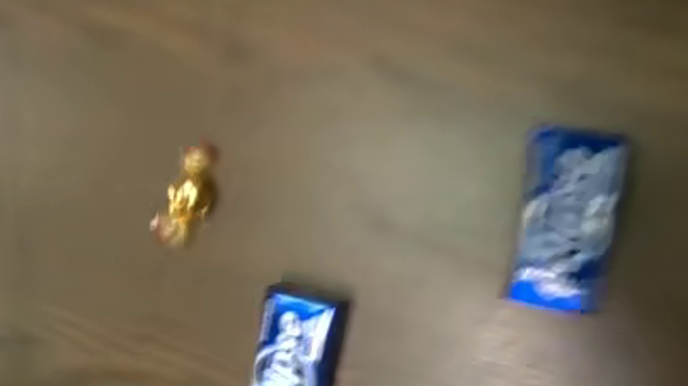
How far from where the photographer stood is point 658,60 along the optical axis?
0.23m

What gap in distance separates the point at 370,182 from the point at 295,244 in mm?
51

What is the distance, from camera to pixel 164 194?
0.32 metres

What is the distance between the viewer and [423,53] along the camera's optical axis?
0.27 meters

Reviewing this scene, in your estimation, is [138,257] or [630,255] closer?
[630,255]

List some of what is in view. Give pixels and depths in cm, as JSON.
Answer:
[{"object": "blue bar", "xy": [569, 220], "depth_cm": 22.0}]

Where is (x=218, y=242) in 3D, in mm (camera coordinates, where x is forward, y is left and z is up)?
(308, 66, -27)

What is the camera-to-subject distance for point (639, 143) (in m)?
0.23

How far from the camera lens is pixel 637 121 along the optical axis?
9.17 inches

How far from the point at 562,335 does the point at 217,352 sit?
0.18 meters

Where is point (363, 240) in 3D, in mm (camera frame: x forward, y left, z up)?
(278, -10, -24)

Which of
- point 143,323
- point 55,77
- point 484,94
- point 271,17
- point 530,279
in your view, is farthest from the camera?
point 55,77

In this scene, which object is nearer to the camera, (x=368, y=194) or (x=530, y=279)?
(x=530, y=279)

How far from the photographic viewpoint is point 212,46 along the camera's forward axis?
0.31 metres

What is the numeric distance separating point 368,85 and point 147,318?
179 mm

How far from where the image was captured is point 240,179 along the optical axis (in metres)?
0.30

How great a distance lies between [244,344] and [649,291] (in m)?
0.20

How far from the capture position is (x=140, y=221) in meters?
0.33
